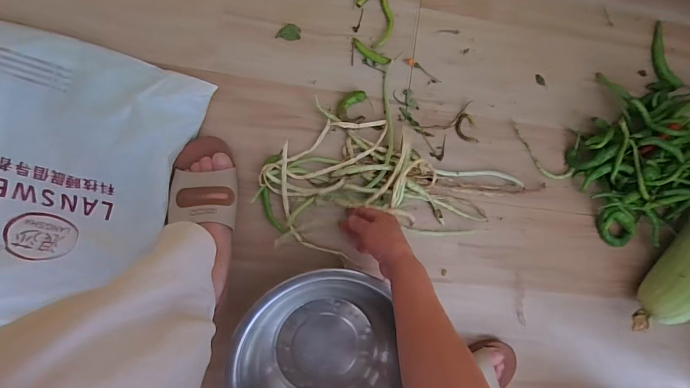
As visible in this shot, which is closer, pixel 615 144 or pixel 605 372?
pixel 615 144

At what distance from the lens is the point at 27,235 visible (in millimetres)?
499

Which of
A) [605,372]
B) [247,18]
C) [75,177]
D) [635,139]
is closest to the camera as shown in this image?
[75,177]

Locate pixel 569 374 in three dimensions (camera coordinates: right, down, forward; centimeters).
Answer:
(39.7, 31.9, 66.8)

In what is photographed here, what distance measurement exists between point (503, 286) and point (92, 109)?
0.668 meters

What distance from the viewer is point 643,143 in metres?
0.610

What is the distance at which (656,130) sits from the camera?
24.01 inches

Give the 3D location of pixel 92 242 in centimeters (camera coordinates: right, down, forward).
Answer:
(-34.8, 6.6, 52.0)

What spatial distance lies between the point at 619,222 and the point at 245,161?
24.78 inches

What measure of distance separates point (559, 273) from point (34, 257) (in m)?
0.789

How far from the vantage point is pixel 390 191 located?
1.891 feet

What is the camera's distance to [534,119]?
24.58 inches

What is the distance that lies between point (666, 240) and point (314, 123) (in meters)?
0.630

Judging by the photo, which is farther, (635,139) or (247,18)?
(635,139)

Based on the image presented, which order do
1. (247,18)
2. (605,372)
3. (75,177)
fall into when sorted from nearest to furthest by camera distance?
(75,177) → (247,18) → (605,372)

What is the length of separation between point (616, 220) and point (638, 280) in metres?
0.115

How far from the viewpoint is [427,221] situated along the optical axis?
621 mm

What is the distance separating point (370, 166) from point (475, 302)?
0.958ft

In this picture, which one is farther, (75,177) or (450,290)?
(450,290)

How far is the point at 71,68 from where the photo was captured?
1.611 ft

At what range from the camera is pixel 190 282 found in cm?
34.7

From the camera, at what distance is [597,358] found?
67.0 cm

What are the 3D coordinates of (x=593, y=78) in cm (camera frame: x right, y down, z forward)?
(42.2, -19.7, 64.2)
